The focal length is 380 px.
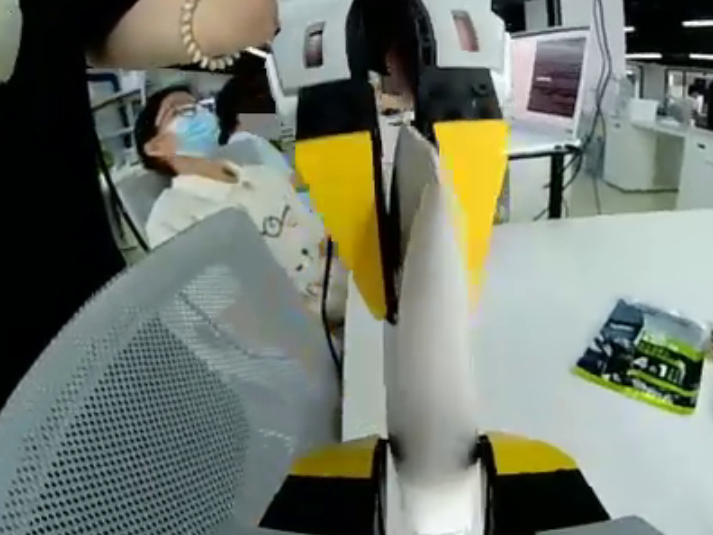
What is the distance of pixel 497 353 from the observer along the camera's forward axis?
12.72 inches

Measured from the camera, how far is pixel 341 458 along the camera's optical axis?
0.305 feet

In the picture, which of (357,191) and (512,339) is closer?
(357,191)

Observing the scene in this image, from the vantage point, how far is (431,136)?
100 millimetres

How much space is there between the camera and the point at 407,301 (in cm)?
8.4

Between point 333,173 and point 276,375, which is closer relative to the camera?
point 333,173

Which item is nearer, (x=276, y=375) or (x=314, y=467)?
(x=314, y=467)

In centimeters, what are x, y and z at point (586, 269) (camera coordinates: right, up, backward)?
(29.6, -0.2, -43.2)

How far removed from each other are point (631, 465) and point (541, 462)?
0.190m

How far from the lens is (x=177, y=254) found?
10.07 inches

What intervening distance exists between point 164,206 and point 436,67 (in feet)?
2.284

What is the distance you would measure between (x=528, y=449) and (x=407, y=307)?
51 mm

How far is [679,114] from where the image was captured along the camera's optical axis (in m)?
2.767

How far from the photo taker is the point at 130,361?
19.7cm

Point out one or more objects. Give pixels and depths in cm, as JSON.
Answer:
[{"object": "white tube", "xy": [433, 362], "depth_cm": 8.4}]

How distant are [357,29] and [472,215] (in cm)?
8.7

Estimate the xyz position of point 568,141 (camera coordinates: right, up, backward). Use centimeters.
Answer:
(37.8, 23.7, -59.3)

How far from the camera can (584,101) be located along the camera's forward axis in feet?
1.833
